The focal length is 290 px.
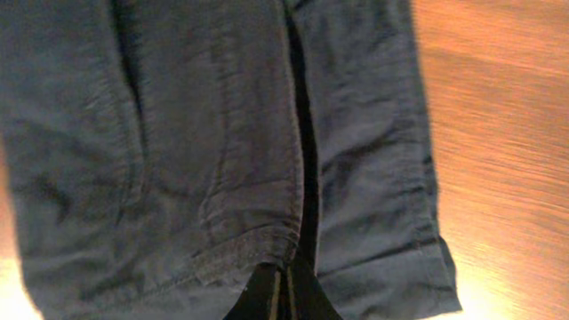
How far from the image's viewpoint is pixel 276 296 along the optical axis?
68 mm

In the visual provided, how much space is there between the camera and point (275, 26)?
0.206m

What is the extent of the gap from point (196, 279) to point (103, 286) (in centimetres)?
7.7

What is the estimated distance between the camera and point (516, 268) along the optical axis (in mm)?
208

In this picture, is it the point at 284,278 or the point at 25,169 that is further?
the point at 25,169

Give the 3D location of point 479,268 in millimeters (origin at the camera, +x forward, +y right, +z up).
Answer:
(210, 145, -80)

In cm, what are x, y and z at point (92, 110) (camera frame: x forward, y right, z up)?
(22.0, -14.5, 3.7)

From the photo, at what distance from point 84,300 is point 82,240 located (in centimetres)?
4.8

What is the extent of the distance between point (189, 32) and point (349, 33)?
116mm

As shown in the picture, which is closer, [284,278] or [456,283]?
[284,278]

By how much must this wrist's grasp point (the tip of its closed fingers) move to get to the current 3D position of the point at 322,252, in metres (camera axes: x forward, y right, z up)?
(0.115, 0.030, -0.033)

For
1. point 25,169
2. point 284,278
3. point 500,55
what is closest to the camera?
point 284,278

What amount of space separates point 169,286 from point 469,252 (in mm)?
224

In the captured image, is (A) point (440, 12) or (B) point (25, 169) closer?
(A) point (440, 12)

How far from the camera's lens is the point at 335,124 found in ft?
0.676

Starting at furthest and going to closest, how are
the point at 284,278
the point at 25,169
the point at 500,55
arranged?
the point at 25,169
the point at 500,55
the point at 284,278

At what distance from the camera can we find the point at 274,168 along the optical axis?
21.1 cm

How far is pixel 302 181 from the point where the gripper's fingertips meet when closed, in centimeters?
11.8

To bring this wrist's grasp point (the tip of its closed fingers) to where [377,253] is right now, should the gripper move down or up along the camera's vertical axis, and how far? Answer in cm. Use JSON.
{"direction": "down", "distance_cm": 3.3}

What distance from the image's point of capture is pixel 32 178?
0.744 feet

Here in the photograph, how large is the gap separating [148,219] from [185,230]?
0.100ft

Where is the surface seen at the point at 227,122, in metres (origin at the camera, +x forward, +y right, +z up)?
(0.211, -0.040, 0.027)

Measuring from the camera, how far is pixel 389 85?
20.3 centimetres

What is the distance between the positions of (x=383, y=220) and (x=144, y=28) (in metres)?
0.226

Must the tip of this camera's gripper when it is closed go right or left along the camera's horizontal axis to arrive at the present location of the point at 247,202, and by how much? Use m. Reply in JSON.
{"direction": "left", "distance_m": 0.025}

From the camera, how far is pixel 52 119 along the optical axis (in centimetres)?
22.4

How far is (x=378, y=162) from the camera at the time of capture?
0.204 m
